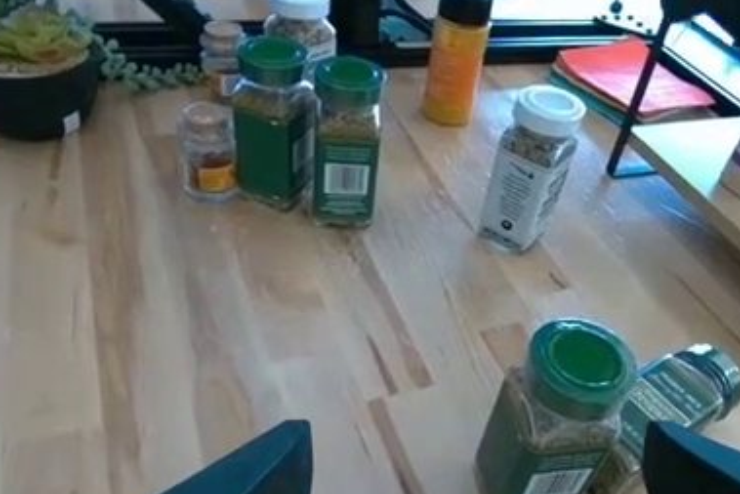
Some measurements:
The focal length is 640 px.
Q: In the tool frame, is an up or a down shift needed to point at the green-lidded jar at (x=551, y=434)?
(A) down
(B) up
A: A
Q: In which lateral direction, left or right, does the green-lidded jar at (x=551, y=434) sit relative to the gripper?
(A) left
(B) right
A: B
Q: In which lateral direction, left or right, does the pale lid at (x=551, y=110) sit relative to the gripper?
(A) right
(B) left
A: A
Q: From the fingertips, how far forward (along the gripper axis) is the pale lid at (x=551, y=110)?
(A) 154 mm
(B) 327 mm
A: B
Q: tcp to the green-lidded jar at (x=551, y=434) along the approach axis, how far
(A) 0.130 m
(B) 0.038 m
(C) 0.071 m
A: A
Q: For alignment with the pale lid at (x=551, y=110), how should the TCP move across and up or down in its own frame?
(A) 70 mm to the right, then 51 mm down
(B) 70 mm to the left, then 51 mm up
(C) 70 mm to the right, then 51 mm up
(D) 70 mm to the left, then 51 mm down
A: C
